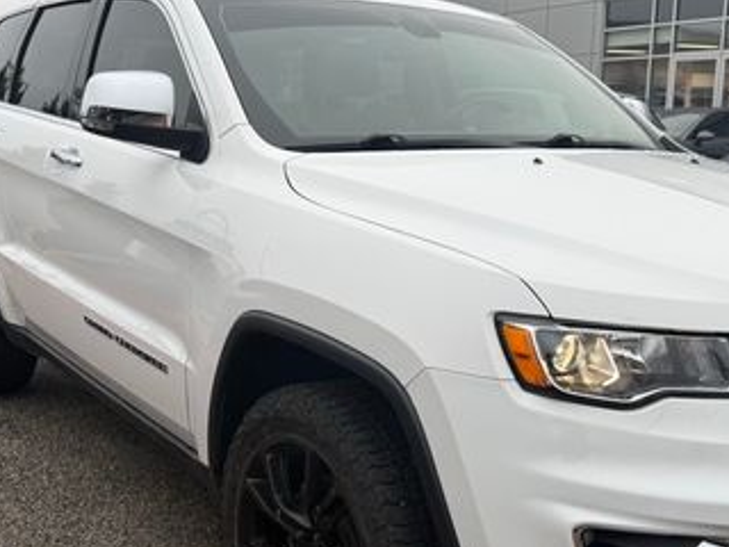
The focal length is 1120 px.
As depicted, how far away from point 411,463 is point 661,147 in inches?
77.2

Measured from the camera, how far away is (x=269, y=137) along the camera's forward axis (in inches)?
117

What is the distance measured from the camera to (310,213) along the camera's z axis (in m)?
2.61

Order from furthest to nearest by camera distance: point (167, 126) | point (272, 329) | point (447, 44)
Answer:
point (447, 44) > point (167, 126) > point (272, 329)

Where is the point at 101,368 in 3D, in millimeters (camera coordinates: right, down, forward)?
(-876, 314, 3693)

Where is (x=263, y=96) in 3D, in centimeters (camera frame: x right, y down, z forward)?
(-28, -49, 315)

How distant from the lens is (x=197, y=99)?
3220mm

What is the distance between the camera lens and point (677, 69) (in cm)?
2336

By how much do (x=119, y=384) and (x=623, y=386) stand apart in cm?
198

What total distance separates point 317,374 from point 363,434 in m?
0.43

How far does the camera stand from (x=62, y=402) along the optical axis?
5213 millimetres

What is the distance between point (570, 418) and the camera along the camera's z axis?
2.02 m

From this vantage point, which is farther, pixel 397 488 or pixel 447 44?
pixel 447 44

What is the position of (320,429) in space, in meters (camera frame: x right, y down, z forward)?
(-0.10, 0.34, 2.41)

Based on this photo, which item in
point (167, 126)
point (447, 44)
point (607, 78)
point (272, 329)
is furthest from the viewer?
point (607, 78)

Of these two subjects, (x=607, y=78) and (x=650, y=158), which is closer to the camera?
(x=650, y=158)

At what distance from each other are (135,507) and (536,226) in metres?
2.25

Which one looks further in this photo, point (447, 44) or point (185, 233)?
point (447, 44)

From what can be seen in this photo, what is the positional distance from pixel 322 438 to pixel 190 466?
0.95 metres

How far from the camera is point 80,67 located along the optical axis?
414cm

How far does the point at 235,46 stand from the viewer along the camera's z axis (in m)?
3.31

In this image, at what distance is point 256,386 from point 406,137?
0.82 m

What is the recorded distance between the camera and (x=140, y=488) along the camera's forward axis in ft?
13.7
